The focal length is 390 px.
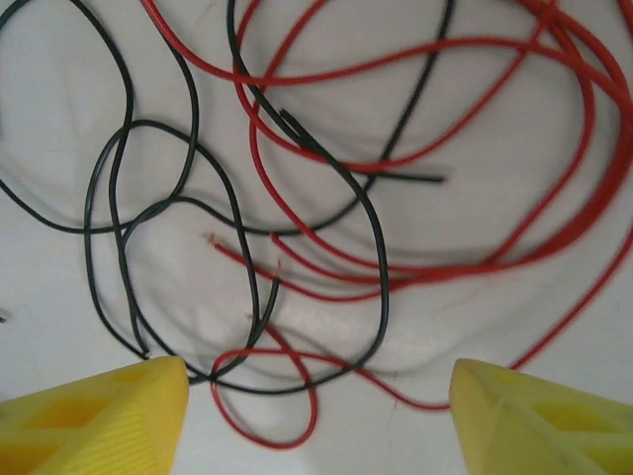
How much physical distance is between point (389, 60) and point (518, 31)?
0.045 metres

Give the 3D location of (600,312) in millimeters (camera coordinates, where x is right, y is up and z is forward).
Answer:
(109, -29, 147)

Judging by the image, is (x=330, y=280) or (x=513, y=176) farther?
(x=330, y=280)

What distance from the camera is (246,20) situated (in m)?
0.161

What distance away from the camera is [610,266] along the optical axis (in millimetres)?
142

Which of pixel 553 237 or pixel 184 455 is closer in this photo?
pixel 553 237

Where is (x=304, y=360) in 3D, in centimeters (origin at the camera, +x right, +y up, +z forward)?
(-0.5, -6.2, 19.7)

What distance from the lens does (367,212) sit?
0.522 feet

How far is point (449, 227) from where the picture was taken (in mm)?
157

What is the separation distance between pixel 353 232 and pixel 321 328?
5.1 centimetres

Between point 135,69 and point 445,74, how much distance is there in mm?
143

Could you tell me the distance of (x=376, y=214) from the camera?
15.8 centimetres

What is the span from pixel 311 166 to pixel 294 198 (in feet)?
0.054

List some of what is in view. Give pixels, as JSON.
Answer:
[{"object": "cables", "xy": [298, 198]}]

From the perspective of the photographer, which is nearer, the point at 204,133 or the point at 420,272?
the point at 420,272

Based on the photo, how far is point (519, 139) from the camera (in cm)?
14.1

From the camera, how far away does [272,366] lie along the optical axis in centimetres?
20.4

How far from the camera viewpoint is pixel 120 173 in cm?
20.5
